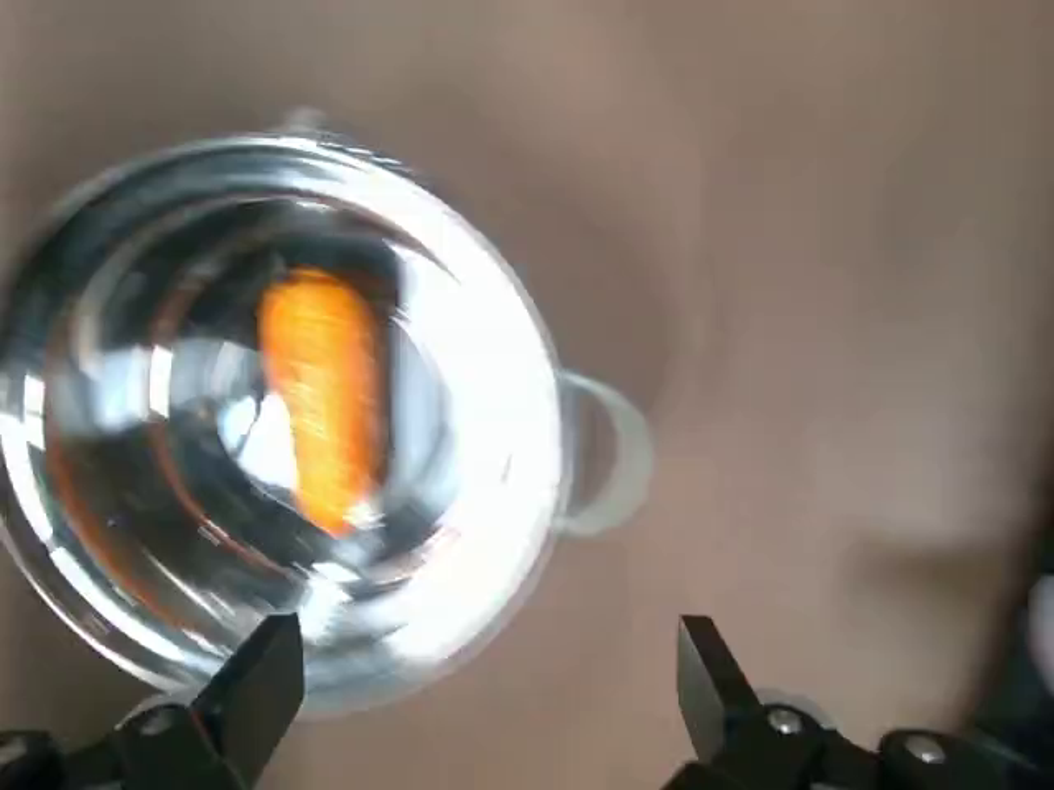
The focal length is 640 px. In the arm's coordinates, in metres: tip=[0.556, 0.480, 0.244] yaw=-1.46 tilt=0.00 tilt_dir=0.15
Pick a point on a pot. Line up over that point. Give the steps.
Pot: at (494, 428)
Going straight down, the gripper lands at: (512, 474)
Offset right in the picture ≈ -0.010 m
Offset up in the picture ≈ 0.016 m
Picture right, in the arm's axes = (cos(yaw), sin(yaw)) = (cos(-1.46), sin(-1.46)) = (0.111, -0.994)
Picture up, in the arm's axes = (-sin(yaw), cos(yaw)) = (0.994, 0.111)
Move = offset right × picture right + offset up × picture up = -0.010 × (0.111, -0.994) + 0.016 × (0.994, 0.111) = (0.015, 0.012) m
Goal = tip + move = (0.556, 0.480) + (0.015, 0.012) = (0.571, 0.492) m
Length of the move = √(0.015² + 0.012²) = 0.019 m
Lined up already (within 0.02 m)? 0.019 < 0.02, so yes
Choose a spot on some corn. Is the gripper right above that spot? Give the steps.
Corn: at (323, 397)
Going straight down, the gripper lands at: (512, 474)
Offset right in the picture ≈ -0.096 m
Offset up in the picture ≈ 0.036 m
Picture right, in the arm's axes = (cos(yaw), sin(yaw)) = (cos(-1.46), sin(-1.46)) = (0.111, -0.994)
Picture up, in the arm's axes = (-sin(yaw), cos(yaw)) = (0.994, 0.111)
Move = offset right × picture right + offset up × picture up = -0.096 × (0.111, -0.994) + 0.036 × (0.994, 0.111) = (0.025, 0.099) m
Goal = tip + move = (0.556, 0.480) + (0.025, 0.099) = (0.581, 0.579) m
Length of the move = √(0.025² + 0.099²) = 0.102 m
Lined up (within 0.02 m)? 0.102 ≥ 0.02, so no
